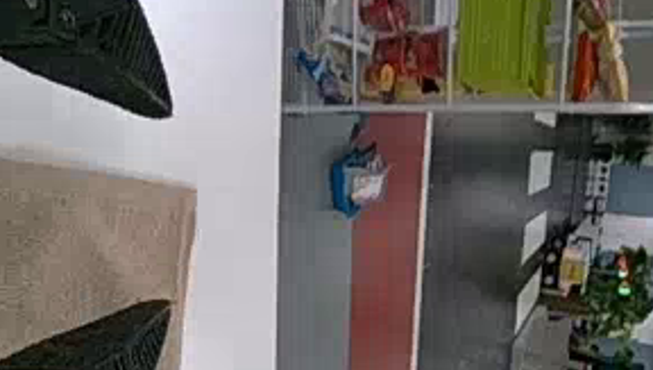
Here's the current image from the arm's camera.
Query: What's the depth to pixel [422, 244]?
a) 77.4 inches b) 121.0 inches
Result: b)
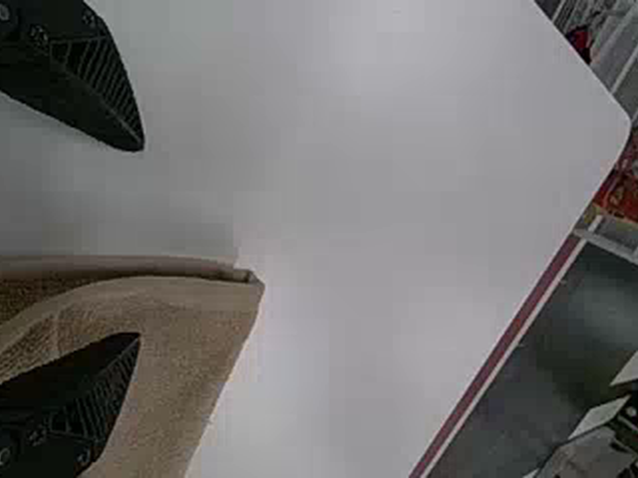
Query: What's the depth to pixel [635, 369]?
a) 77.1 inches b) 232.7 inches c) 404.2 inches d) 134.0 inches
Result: b)
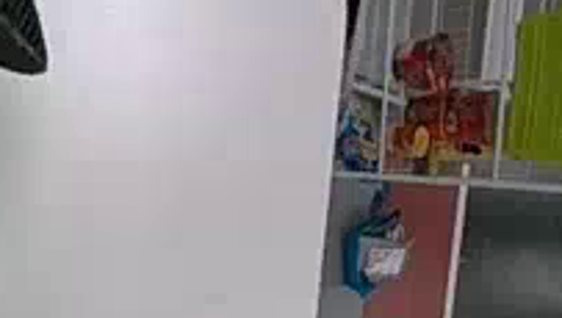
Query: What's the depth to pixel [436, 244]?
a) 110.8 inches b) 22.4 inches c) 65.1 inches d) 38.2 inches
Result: a)
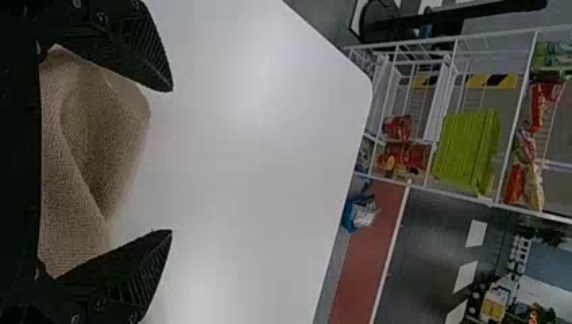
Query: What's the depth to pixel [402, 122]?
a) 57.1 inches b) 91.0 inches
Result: a)
